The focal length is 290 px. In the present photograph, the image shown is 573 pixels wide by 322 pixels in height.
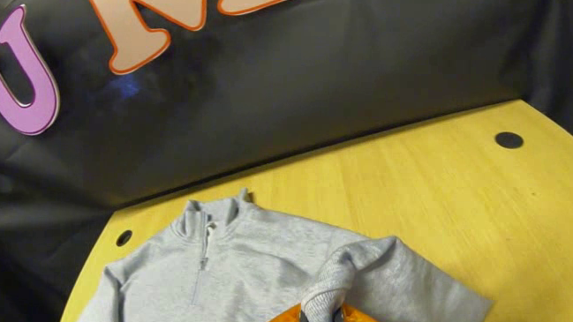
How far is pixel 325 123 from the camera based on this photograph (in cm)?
55.4

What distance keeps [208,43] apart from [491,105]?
2.038 feet

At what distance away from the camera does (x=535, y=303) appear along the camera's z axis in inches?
6.96

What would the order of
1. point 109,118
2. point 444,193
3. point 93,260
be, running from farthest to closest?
point 93,260
point 109,118
point 444,193

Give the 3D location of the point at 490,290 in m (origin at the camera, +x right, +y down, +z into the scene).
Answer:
(0.225, 0.160, 0.223)

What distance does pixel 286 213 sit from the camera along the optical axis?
17.83 inches

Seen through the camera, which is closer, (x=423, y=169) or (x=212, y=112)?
(x=423, y=169)

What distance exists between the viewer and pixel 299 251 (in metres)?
0.369

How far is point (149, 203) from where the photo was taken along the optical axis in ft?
2.345

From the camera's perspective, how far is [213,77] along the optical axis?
48.4 cm

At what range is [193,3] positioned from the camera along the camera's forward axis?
0.393m

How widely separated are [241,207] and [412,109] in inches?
15.78

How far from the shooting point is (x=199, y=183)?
0.683 meters

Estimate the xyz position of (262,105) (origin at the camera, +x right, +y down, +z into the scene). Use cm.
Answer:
(-4.6, -11.9, 52.6)

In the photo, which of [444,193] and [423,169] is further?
[423,169]

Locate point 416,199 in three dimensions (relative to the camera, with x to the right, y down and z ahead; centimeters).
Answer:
(19.6, 6.5, 39.4)

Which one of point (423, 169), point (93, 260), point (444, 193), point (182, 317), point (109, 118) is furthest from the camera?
point (93, 260)

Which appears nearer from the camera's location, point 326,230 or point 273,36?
point 326,230

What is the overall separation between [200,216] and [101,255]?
1.176 ft

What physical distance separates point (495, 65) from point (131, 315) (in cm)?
88.8

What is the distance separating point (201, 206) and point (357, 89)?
0.421m

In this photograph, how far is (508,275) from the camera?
0.226 metres

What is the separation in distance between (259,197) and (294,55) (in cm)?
31.0
